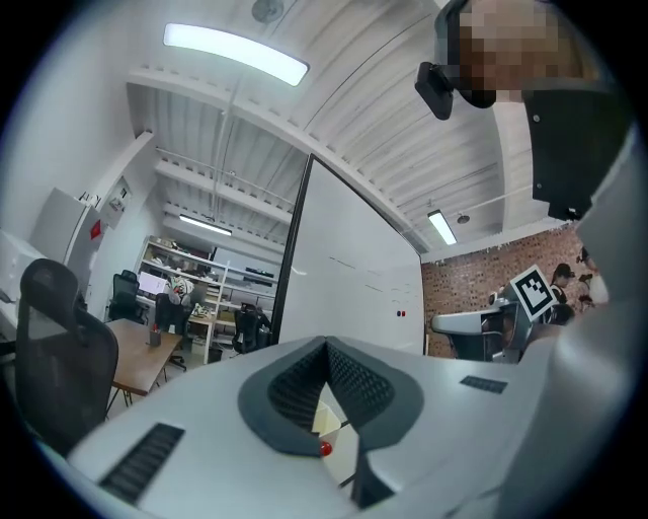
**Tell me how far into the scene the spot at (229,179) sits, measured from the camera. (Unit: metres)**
2.32 m

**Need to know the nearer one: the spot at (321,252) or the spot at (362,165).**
the spot at (321,252)

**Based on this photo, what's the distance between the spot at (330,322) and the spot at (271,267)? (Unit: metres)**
5.43 m

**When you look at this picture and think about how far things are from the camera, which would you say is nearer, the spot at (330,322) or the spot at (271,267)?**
the spot at (330,322)

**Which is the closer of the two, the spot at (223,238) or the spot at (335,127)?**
the spot at (335,127)

